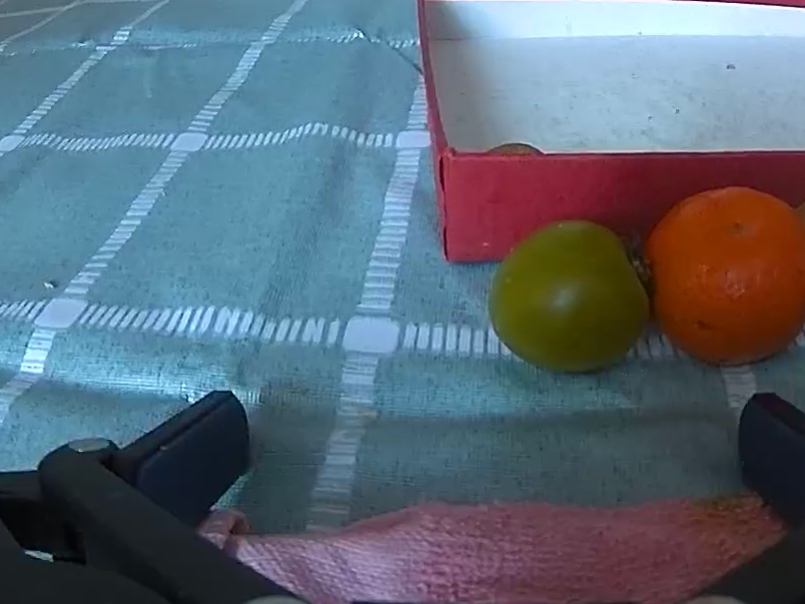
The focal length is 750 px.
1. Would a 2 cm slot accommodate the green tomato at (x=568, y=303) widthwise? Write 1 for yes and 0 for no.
0
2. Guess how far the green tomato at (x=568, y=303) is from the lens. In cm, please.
15.7
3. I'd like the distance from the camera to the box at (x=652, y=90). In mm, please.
302
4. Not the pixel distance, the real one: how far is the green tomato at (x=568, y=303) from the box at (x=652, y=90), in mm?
169
